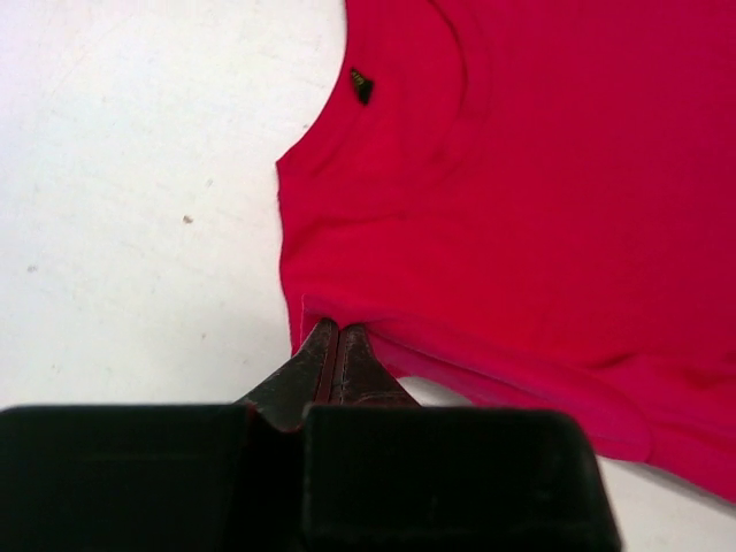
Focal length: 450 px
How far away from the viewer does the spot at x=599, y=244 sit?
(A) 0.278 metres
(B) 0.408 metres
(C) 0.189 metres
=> A
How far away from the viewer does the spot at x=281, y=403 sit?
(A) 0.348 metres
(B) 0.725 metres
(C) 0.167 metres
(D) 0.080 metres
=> D
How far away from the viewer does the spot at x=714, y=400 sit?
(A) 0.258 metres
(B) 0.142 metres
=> A
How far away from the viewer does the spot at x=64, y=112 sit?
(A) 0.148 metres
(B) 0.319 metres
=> B
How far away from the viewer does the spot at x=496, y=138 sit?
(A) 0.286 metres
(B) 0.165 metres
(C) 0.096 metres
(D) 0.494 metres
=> A
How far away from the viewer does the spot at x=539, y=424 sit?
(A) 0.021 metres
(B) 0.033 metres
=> B
